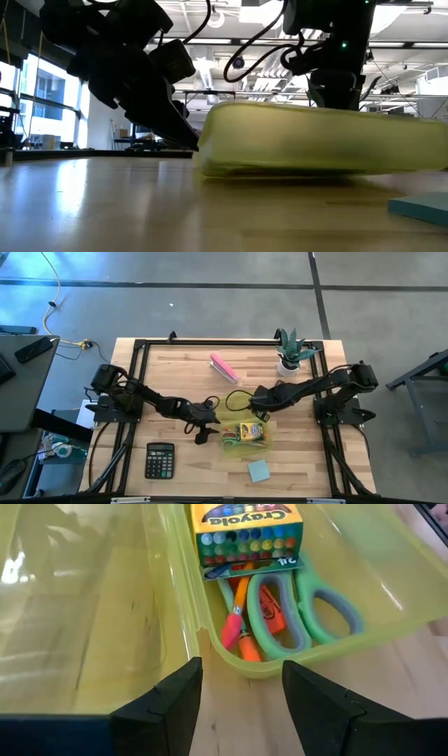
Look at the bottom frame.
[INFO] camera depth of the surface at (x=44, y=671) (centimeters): 12.5
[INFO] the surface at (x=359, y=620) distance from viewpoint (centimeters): 16.4
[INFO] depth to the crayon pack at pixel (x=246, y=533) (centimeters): 15.0
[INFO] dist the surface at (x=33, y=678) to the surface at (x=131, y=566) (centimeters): 9.6
